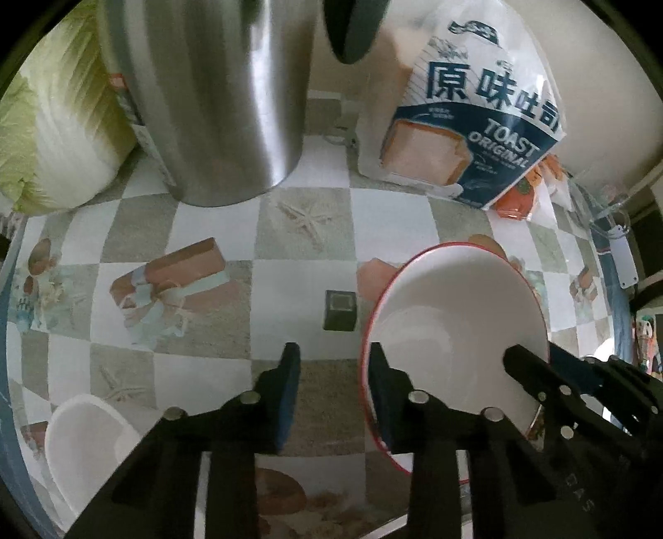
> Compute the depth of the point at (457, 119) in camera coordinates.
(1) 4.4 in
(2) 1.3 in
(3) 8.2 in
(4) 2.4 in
(1) 4.4 in
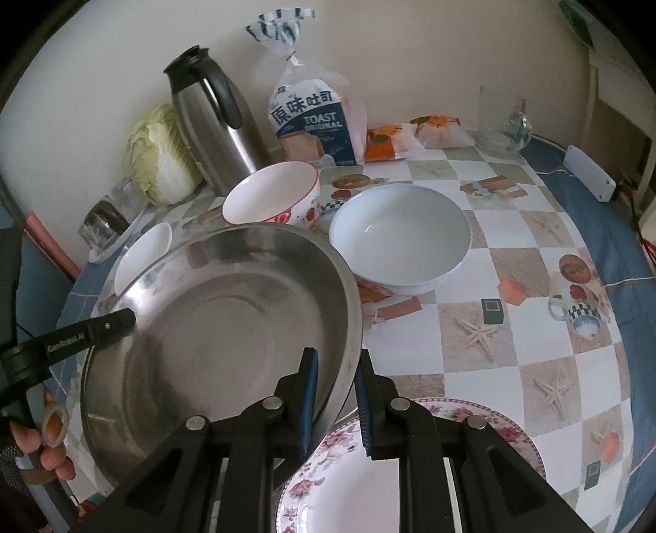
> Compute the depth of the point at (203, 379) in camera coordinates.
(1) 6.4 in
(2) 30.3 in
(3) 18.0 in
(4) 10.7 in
(1) 6.4 in
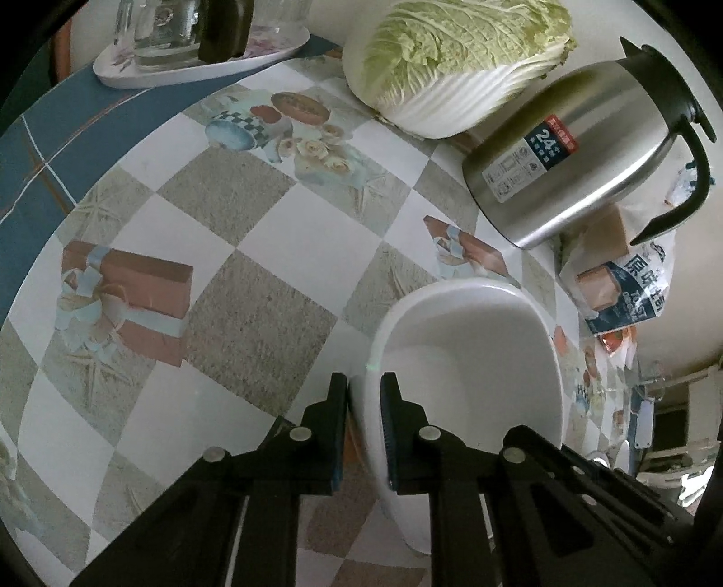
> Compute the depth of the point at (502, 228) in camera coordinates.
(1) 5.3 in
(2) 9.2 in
(2) 9.2 in
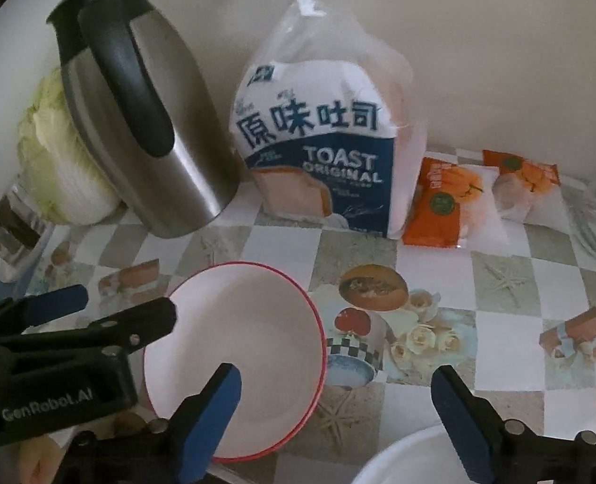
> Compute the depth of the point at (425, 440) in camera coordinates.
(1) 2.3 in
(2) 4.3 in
(2) 4.3 in
